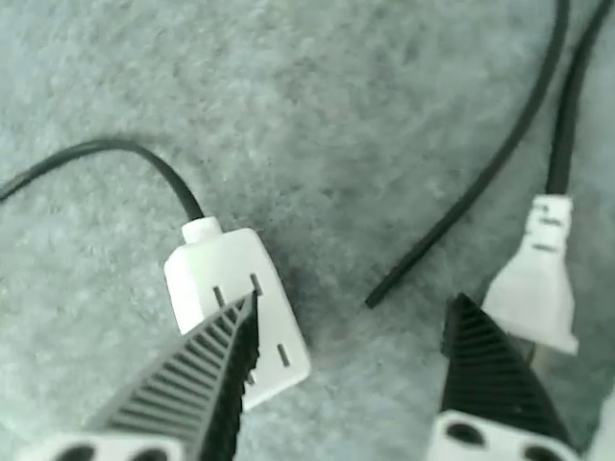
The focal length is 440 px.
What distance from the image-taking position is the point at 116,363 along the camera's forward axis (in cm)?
16.3

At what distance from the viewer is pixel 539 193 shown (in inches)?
4.56

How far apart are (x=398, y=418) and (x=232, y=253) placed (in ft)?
0.227

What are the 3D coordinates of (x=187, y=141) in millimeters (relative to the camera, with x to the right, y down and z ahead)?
(-38, -29, 149)

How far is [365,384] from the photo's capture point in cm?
13.1

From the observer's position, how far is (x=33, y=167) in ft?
0.565

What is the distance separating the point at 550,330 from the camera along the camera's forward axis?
115 millimetres

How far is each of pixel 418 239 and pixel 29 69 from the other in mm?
161

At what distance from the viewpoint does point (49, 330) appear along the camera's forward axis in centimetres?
17.4

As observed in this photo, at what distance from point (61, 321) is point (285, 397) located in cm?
9.6

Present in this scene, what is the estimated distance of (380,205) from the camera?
0.128 metres

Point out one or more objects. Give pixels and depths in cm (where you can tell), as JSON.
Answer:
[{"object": "springy cord", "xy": [565, 133]}, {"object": "table", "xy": [335, 114], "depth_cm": 13.2}]

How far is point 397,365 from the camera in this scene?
12.8 cm

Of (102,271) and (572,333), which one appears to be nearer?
(572,333)

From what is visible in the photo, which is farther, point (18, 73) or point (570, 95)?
point (18, 73)

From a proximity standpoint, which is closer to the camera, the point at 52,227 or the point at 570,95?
the point at 570,95

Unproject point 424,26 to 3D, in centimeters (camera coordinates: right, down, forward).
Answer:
(3.5, -5.6, 12.3)

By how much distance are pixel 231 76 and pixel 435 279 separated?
0.296 feet
